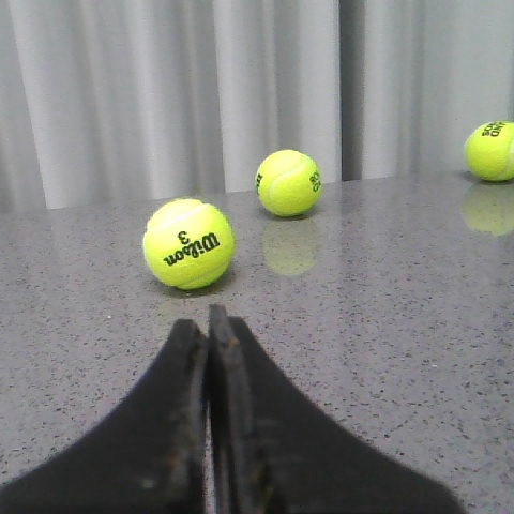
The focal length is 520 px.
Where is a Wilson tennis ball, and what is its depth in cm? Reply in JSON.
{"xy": [499, 149], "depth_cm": 56.7}
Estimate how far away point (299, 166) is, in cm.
51.8
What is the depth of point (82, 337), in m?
0.344
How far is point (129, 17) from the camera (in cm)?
59.9
